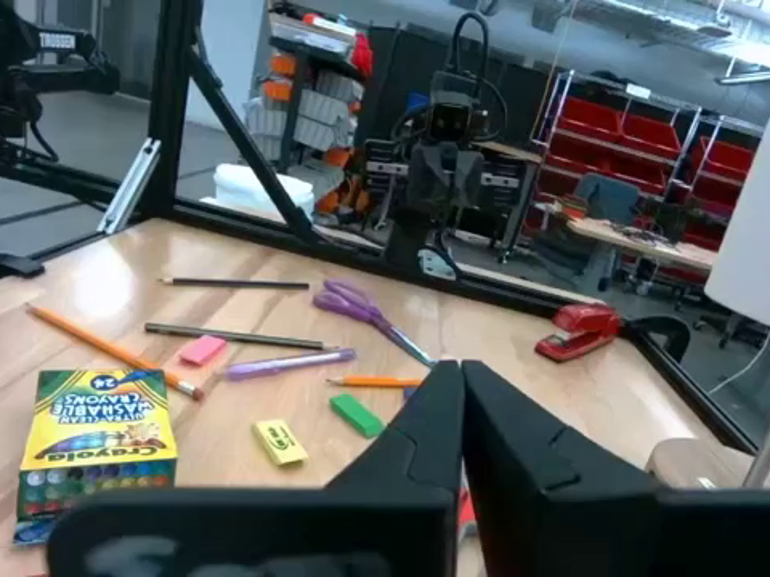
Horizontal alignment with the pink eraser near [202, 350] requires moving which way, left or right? Left
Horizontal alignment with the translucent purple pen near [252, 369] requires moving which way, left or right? Left
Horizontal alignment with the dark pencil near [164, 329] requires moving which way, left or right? Left
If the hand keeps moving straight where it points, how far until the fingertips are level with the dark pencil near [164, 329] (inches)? ~12.5 in
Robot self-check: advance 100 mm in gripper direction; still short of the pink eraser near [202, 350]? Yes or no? Yes
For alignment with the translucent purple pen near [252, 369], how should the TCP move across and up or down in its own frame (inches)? Left 5.4 in, then down 6.1 in
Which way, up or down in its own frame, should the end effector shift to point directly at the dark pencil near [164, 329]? Down
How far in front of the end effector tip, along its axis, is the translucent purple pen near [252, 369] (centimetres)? ~28.1 cm
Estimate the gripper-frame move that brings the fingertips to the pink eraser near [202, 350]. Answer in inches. Left 7.2 in, then down 5.7 in, then forward 11.6 in
